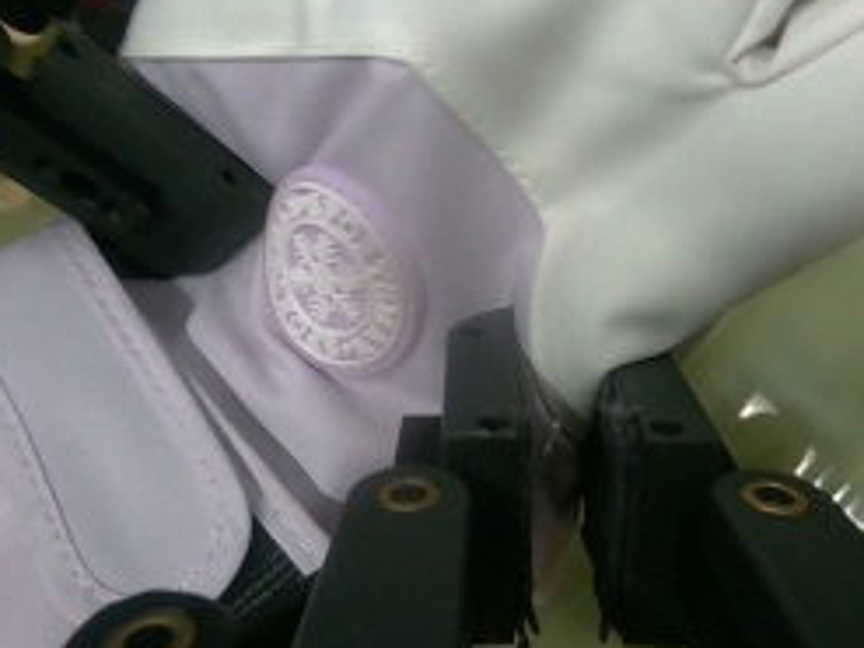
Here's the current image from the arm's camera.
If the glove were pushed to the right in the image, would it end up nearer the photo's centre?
no
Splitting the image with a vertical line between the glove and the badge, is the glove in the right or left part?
right
